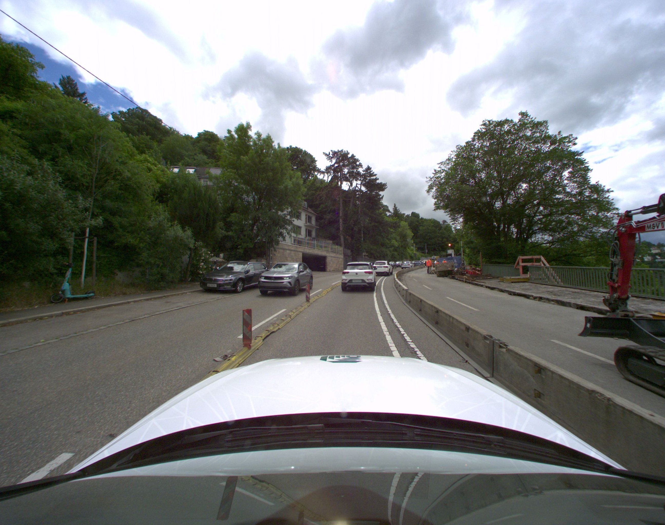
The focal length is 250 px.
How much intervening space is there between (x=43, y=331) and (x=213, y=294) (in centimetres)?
587

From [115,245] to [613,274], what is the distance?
1552 cm

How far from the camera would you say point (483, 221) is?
24.1 m

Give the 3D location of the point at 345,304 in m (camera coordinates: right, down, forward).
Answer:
(0.29, 1.56, 9.12)

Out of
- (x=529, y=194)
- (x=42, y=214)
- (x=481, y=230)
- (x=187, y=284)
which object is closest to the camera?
(x=42, y=214)

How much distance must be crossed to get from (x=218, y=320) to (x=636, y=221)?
9139 mm

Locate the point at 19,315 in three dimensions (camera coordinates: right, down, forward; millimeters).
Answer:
(-7515, 1282, 5890)

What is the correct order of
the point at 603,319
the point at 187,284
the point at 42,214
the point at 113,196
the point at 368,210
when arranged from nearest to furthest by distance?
the point at 603,319 → the point at 42,214 → the point at 113,196 → the point at 187,284 → the point at 368,210

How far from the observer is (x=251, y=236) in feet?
66.0

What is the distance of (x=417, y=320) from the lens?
21.3 feet

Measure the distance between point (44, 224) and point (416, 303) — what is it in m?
10.7

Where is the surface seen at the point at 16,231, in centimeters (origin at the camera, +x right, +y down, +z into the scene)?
(-884, -80, 686)

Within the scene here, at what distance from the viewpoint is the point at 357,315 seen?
711cm

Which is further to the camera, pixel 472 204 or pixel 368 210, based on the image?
pixel 368 210

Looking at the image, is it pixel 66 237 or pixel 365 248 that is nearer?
pixel 66 237

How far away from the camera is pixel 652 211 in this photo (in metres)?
3.38

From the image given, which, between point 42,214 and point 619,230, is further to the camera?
point 42,214

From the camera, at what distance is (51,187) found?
6465 millimetres

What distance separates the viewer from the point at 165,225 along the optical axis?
34.9ft

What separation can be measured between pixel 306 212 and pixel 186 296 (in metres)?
41.9

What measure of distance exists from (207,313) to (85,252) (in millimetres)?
5908

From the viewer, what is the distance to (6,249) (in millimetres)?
6322

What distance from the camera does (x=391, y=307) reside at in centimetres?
828
